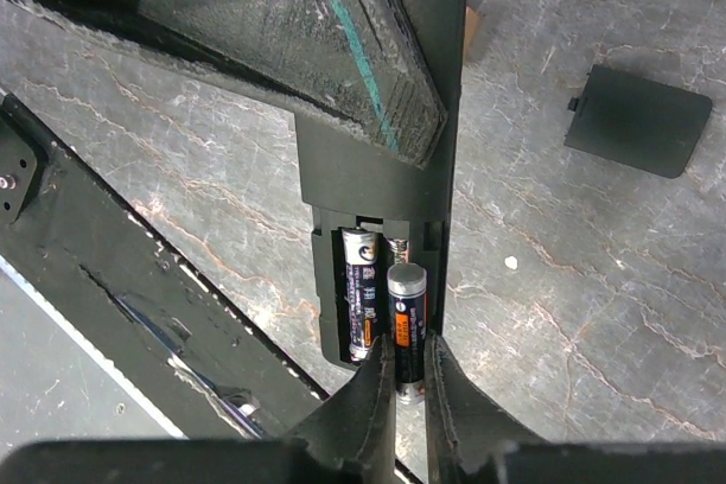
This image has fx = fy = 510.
Can you measure the matte black cover at [637, 120] to the remote control at [373, 177]?
Options: 16.9 centimetres | 32.6 centimetres
16.9 centimetres

Is the matte black cover at [637, 120] more than 8 centimetres in width?
Options: No | Yes
No

How long is the matte black cover at [637, 120] from one end to the other?
Options: 3.9 centimetres | 9.4 centimetres | 6.0 centimetres | 14.6 centimetres
6.0 centimetres

